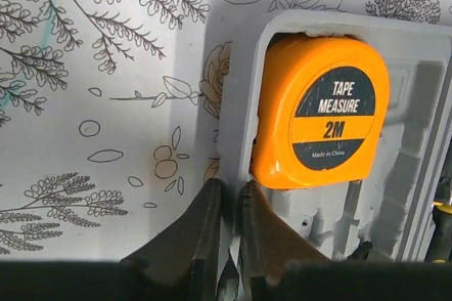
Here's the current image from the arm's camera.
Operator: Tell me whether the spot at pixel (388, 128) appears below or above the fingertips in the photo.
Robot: above
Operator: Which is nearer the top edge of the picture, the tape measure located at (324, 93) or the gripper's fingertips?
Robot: the tape measure located at (324, 93)
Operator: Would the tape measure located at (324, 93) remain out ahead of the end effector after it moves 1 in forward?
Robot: no
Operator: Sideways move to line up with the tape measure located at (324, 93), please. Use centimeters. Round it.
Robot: right by 3
